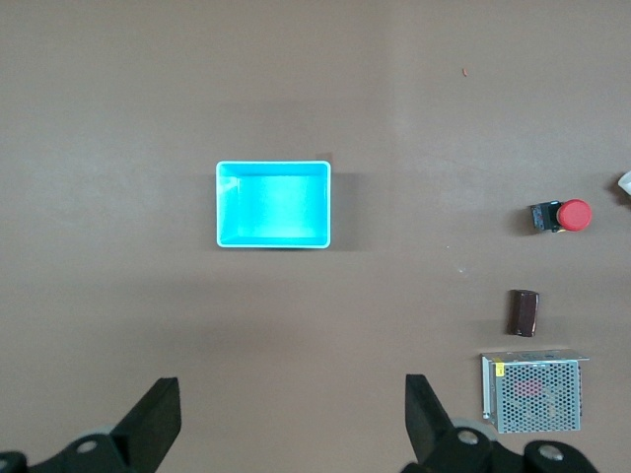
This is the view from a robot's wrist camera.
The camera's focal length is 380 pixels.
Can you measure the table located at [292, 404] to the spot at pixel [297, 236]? approximately 9.9 inches
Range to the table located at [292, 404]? approximately 22.5 inches
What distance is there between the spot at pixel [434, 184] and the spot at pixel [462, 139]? approximately 2.9 inches
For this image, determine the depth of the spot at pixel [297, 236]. approximately 22.0 inches
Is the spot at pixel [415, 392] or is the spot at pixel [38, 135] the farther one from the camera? the spot at pixel [38, 135]
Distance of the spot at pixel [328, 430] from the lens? approximately 22.5 inches
